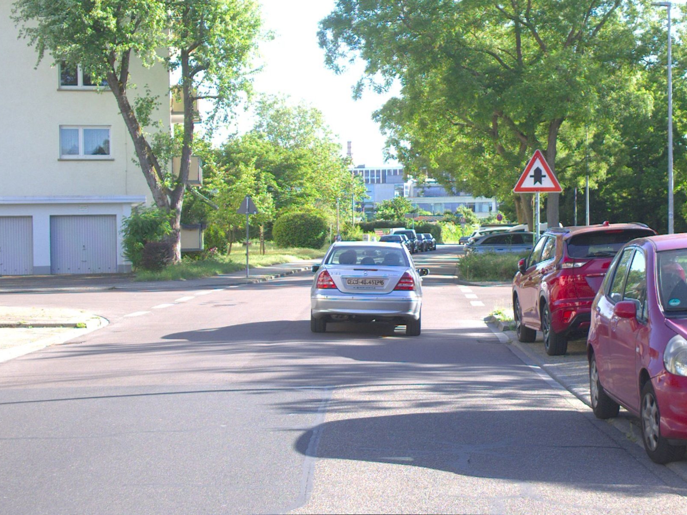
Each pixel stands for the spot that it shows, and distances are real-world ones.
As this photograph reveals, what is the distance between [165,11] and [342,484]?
4468 centimetres

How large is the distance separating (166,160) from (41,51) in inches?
285

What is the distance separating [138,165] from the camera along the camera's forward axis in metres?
59.3

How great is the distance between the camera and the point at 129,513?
8200mm

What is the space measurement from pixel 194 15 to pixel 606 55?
15.8 meters

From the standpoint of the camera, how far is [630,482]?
9290mm

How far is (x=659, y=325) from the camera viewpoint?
10314mm

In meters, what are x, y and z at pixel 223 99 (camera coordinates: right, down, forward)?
(-4.61, -6.01, 56.39)

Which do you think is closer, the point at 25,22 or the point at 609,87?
the point at 609,87

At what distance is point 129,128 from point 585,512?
5230 cm

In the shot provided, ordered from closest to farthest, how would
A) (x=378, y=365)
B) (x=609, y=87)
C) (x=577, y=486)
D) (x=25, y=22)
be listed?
1. (x=577, y=486)
2. (x=378, y=365)
3. (x=609, y=87)
4. (x=25, y=22)

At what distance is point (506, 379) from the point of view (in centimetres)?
1600

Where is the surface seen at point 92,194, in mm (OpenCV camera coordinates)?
(-10030, -2523, 58981)

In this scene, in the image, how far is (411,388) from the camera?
1486 centimetres

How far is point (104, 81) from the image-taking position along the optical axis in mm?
64210

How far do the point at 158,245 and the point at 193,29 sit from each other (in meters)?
10.2

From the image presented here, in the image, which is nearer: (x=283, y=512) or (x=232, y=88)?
(x=283, y=512)

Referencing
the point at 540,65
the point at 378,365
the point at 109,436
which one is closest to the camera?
the point at 109,436

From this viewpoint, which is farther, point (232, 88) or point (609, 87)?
point (232, 88)

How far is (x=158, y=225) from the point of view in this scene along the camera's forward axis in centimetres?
5021

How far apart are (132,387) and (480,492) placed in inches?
276

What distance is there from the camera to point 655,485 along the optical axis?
9.24 meters

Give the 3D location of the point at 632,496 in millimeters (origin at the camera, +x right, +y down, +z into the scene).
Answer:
(1719, 1415, 8736)
